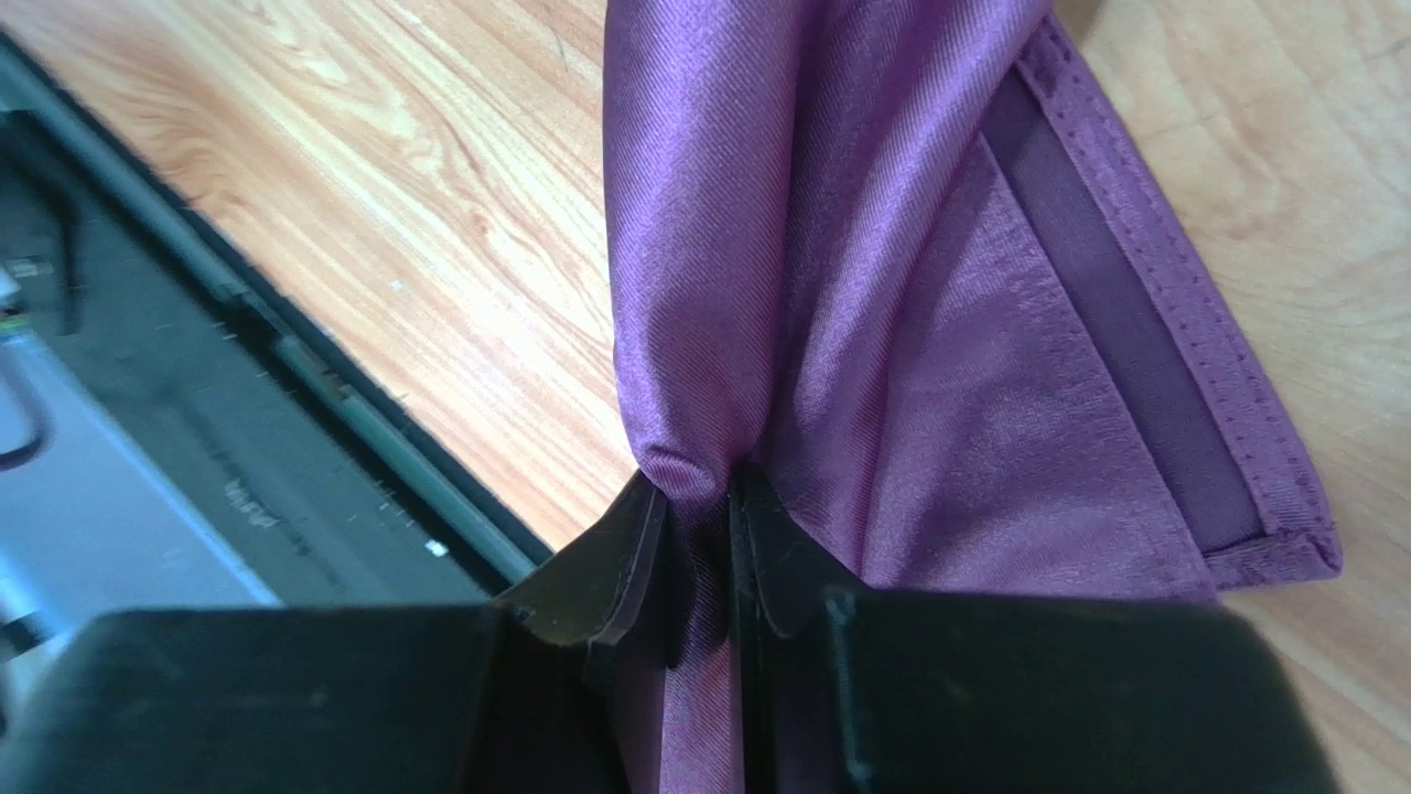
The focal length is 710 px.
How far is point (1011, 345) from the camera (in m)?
0.118
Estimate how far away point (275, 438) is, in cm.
26.5
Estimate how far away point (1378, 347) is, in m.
0.097
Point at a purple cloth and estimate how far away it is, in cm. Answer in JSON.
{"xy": [923, 315], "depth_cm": 12.3}
